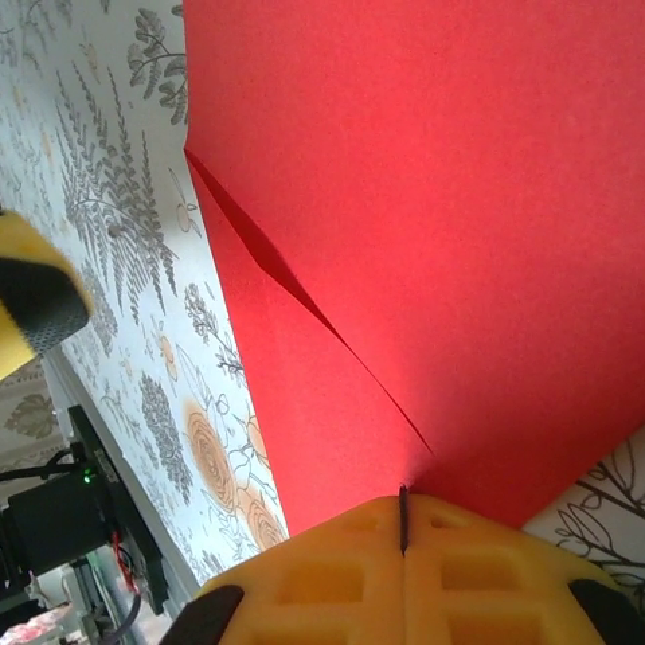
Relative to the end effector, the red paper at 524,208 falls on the right.
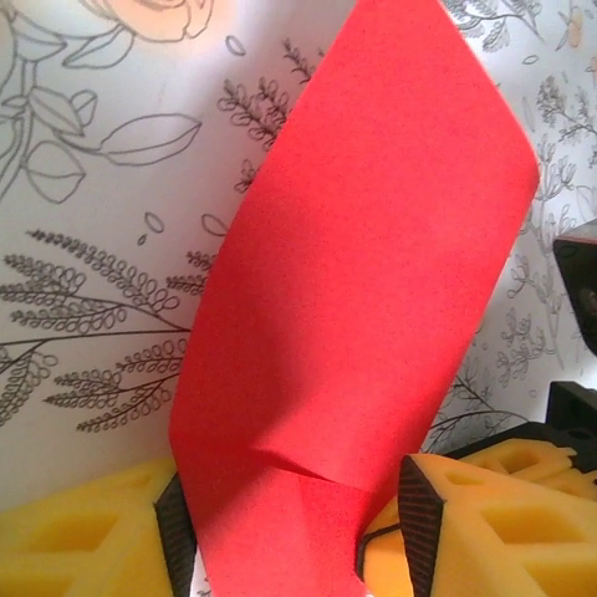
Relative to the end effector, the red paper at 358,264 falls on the right.
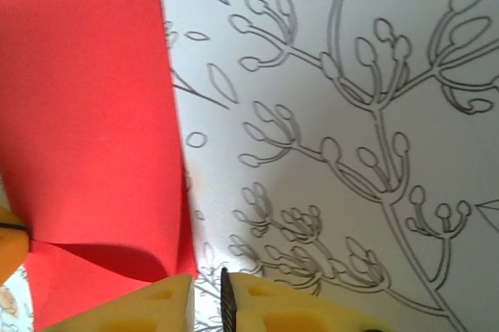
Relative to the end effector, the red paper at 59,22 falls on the left.
